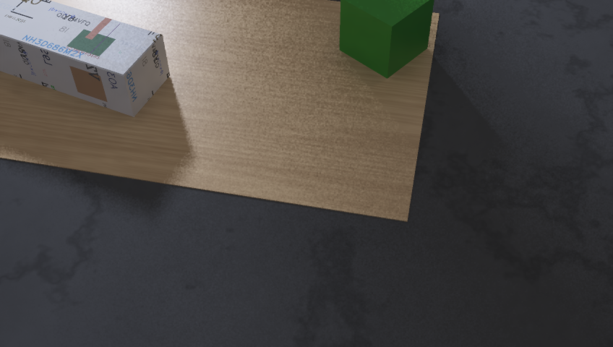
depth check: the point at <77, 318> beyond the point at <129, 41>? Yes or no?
no

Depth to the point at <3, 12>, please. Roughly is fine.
54 cm

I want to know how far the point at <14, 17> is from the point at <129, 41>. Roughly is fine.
9 cm

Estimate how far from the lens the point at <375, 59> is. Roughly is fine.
55 cm

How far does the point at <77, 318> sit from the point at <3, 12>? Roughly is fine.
24 cm

